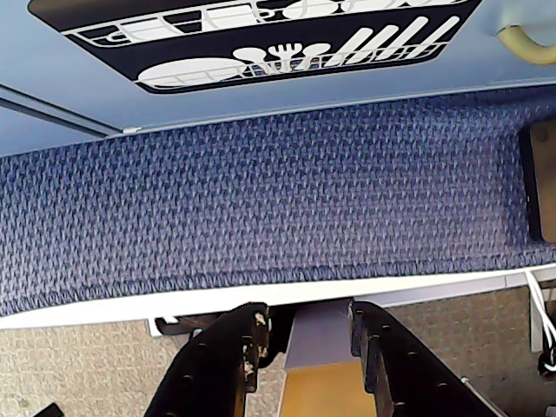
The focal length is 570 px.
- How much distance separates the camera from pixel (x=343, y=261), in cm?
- 30.3 cm
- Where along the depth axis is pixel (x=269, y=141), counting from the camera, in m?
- 0.294 m
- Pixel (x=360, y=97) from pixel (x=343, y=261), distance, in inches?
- 3.4 in
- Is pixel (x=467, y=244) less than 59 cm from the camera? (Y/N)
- Y
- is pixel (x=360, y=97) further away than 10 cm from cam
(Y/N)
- Y
